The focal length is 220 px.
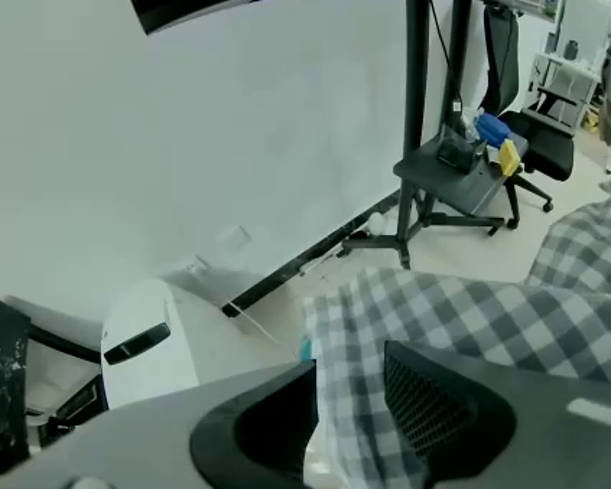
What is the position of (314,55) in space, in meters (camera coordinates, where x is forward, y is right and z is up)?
(0.504, 0.002, 0.532)

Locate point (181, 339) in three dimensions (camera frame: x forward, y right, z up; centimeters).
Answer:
(52.9, -33.1, -24.5)

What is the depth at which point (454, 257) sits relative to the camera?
912mm

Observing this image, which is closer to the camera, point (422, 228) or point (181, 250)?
point (181, 250)

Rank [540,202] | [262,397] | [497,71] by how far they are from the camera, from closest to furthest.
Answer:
[262,397]
[497,71]
[540,202]

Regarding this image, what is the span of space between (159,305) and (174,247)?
0.20 meters

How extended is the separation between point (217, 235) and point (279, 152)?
1.153 feet

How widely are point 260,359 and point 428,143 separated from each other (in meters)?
1.06

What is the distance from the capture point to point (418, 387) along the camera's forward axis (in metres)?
0.06

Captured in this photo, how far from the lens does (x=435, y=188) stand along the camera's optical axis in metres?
0.43

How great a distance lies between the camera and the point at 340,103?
64.0 cm

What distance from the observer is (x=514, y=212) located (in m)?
0.85

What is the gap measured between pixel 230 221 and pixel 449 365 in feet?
2.50

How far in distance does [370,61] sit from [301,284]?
38.54 inches

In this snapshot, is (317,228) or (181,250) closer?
(181,250)

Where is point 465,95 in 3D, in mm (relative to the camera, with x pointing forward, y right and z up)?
(822, 813, 807)

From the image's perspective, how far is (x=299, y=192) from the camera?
2.647ft

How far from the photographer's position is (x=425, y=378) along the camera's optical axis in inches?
2.30

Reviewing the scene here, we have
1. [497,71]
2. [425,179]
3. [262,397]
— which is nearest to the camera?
[262,397]

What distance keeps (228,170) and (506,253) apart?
130.1cm

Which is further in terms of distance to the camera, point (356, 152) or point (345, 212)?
point (345, 212)

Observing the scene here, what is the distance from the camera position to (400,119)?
31.09 inches

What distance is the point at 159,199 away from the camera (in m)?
0.58
